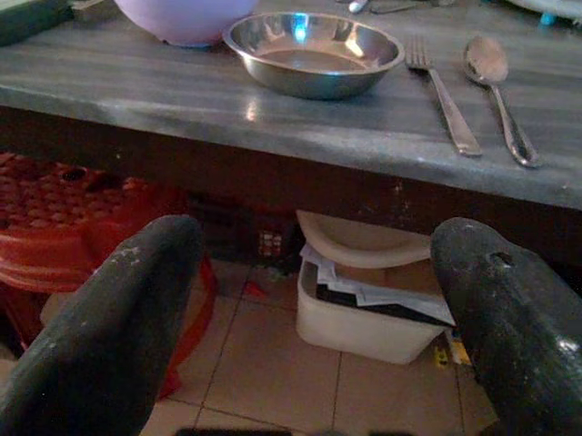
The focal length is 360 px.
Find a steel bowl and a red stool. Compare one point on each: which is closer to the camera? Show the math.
Steel bowl: at (320, 56), depth ≈ 32.9 cm
Red stool: at (65, 215), depth ≈ 49.9 cm
Compare the depths: 32.9 < 49.9
Answer: steel bowl
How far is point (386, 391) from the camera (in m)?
0.821
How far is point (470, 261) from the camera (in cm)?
8.3
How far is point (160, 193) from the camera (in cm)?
57.0
